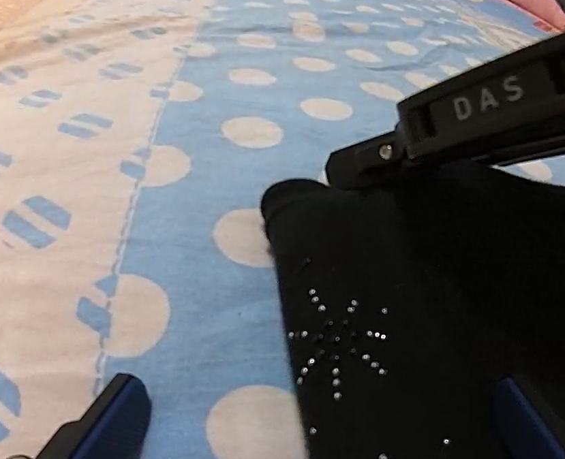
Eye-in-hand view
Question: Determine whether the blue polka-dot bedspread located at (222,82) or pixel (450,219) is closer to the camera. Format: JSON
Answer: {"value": "pixel (450,219)"}

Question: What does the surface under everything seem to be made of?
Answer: Fabric

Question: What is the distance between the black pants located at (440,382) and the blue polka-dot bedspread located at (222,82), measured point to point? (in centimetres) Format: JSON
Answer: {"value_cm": 21.7}

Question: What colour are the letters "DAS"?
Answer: Grey

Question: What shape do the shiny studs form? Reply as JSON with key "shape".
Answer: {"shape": "starburst"}

